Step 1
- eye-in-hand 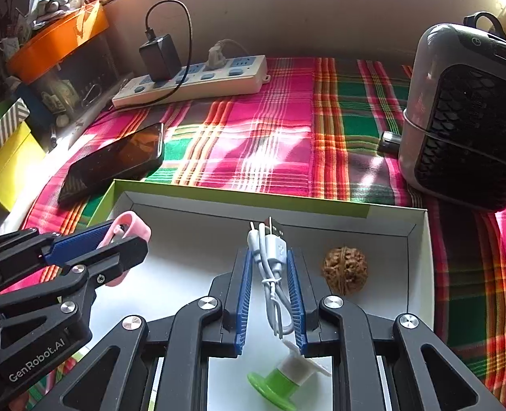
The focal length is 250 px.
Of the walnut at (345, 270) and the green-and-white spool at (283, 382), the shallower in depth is the green-and-white spool.
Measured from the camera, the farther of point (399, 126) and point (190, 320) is point (399, 126).
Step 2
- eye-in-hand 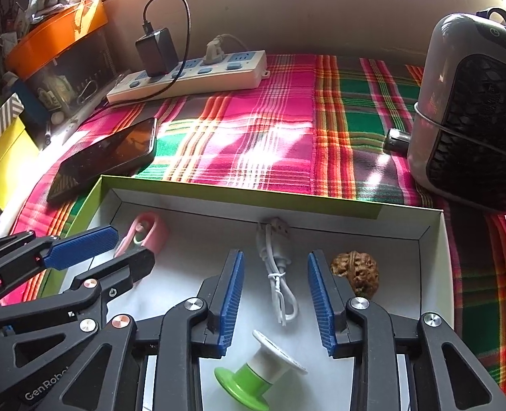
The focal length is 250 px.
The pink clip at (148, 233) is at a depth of 16 centimeters.
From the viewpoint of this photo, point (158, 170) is 22 centimeters away.
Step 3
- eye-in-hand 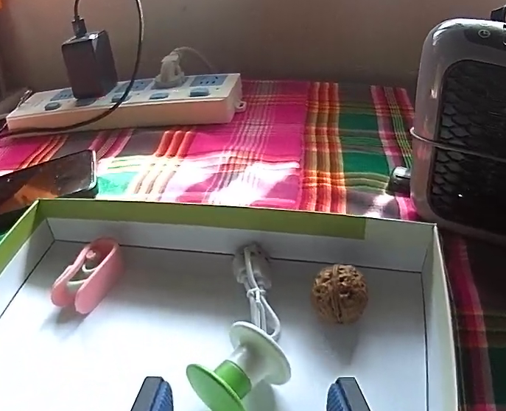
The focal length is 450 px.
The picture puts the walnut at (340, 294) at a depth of 21 centimeters.
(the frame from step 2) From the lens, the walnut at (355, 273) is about 11 centimeters away.
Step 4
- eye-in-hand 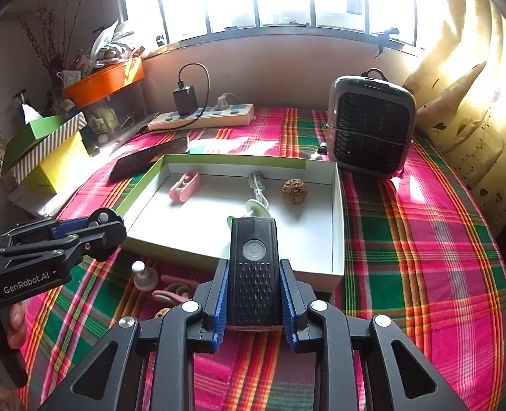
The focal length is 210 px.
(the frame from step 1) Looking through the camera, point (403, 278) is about 14 centimeters away.
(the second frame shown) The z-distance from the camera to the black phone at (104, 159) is 23 centimeters.
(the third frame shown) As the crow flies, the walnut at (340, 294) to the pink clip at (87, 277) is 14 centimeters.
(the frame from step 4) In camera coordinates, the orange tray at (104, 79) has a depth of 38 centimeters.
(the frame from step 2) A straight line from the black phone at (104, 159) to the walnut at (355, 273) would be 26 centimeters long.
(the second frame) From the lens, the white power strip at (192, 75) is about 28 centimeters away.
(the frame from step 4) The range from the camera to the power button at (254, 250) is 11 centimeters.
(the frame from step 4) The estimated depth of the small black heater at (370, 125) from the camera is 22 centimeters.
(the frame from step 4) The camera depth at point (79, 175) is 39 centimeters.
